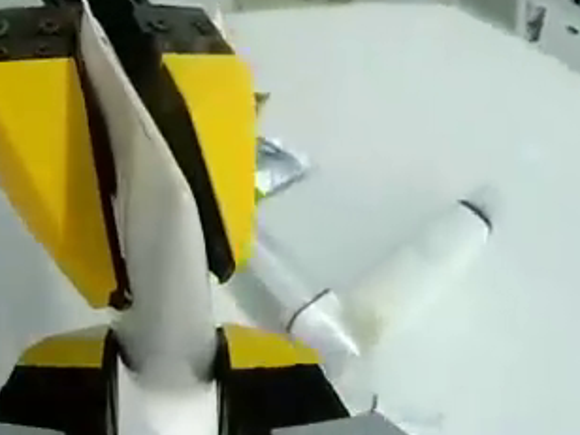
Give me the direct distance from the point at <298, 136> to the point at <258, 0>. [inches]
I get 134.0 inches.
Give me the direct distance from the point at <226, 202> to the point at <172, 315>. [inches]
I get 1.1 inches.
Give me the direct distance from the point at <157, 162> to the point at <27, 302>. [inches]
I get 8.0 inches.
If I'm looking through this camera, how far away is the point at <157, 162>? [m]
Maybe 0.070 metres.
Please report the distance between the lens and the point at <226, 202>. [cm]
Depth: 8.2 centimetres.
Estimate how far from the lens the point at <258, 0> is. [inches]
Its depth is about 127.1 inches.
